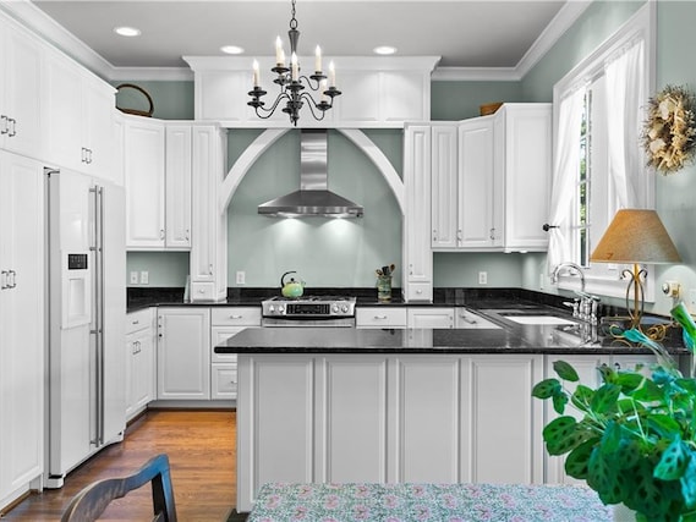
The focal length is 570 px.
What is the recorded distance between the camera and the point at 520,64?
16.6ft

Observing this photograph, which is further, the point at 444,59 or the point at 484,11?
the point at 444,59

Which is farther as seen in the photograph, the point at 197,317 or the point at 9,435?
the point at 197,317

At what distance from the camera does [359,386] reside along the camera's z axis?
2476mm

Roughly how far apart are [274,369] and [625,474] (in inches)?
78.1

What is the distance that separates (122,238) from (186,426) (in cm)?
156

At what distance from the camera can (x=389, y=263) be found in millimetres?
5410

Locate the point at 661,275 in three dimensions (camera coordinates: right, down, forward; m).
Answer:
(1.53, 0.07, 2.78)

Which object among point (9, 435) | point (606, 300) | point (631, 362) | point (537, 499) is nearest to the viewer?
point (537, 499)

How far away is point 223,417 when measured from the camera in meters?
4.70

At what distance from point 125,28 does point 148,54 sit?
56cm

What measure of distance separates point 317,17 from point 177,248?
2267mm

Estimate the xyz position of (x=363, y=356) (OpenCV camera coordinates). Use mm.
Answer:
(69, 412, 2468)

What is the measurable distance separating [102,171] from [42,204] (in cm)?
75

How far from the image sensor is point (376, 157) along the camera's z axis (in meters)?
5.11

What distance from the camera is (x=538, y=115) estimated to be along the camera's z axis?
438cm

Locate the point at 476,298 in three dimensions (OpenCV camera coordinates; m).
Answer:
(1.21, 0.36, 5.36)

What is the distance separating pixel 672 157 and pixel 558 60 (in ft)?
6.62

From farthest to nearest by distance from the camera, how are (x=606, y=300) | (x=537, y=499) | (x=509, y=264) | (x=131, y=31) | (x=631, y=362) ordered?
(x=509, y=264) → (x=131, y=31) → (x=606, y=300) → (x=631, y=362) → (x=537, y=499)

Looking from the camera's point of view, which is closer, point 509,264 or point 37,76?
point 37,76

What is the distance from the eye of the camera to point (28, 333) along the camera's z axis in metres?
3.04

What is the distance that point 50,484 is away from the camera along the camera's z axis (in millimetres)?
3225

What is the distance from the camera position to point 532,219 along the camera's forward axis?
443 centimetres
